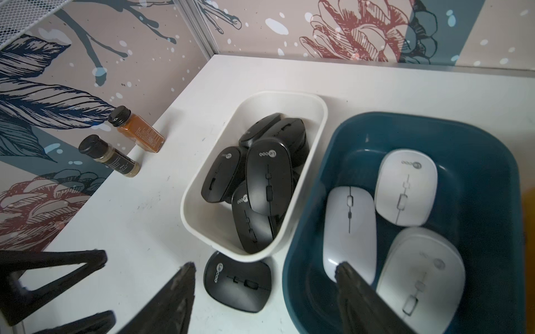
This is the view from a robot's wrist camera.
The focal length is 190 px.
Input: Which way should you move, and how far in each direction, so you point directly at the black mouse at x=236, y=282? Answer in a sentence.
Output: You'd go 3.7 cm to the left and 13.7 cm down.
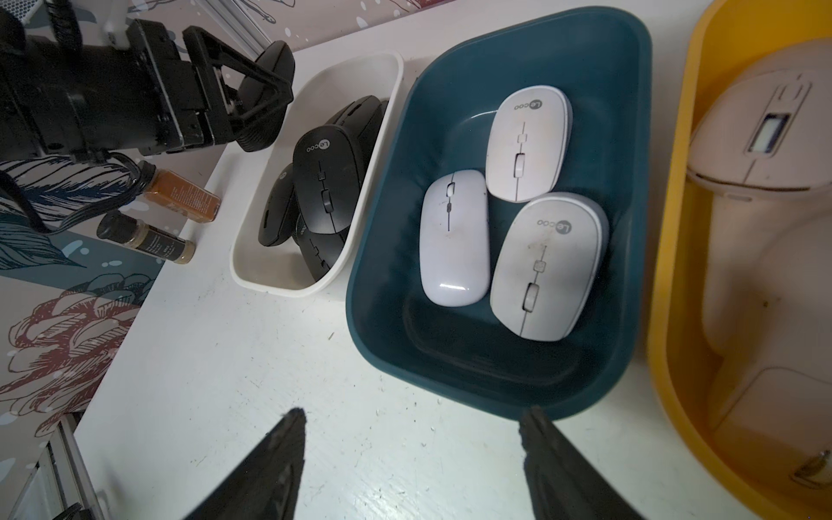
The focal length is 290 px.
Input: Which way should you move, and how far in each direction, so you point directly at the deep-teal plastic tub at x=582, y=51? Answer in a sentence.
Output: You'd go 11.5 cm to the right and 11.7 cm up.
